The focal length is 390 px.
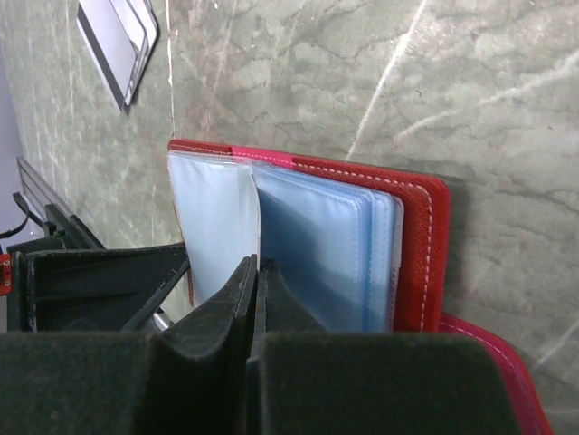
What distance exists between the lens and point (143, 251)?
0.213 metres

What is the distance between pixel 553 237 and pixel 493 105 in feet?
0.111

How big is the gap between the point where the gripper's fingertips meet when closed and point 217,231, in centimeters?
5.2

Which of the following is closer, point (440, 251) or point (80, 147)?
point (440, 251)

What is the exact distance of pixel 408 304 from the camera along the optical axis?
119 mm

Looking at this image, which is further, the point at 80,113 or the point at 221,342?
the point at 80,113

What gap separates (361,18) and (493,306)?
89 mm

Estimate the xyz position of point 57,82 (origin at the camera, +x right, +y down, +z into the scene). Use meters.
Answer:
(-0.222, -0.129, 0.364)

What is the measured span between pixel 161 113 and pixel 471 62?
173 mm

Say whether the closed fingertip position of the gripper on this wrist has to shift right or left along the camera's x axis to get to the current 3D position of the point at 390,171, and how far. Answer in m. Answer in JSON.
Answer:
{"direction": "right", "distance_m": 0.041}

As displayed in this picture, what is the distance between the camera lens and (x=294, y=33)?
0.135m

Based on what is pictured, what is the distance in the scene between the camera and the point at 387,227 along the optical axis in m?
0.113

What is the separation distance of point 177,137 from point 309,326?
0.162 metres

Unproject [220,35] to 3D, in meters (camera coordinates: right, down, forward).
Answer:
(-0.030, -0.077, 0.165)

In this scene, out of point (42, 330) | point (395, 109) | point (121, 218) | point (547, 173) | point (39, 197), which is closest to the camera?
point (547, 173)

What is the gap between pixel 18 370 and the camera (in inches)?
1.20

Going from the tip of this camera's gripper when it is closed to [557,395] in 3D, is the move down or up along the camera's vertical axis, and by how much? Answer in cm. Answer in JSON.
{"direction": "down", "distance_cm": 2.7}

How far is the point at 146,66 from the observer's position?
0.221m

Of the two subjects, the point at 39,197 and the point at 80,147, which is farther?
the point at 39,197

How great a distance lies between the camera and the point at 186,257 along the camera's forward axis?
222mm

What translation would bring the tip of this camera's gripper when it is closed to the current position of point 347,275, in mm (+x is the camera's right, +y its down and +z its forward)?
(30, 1, -20)

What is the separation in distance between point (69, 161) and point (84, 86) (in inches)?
4.70

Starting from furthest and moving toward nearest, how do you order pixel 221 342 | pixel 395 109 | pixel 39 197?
1. pixel 39 197
2. pixel 395 109
3. pixel 221 342

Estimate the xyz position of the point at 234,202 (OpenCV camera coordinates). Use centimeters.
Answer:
(-2.5, -0.7, 17.7)

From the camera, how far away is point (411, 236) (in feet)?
0.373

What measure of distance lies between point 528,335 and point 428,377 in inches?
3.49

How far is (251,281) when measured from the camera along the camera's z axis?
0.116 meters
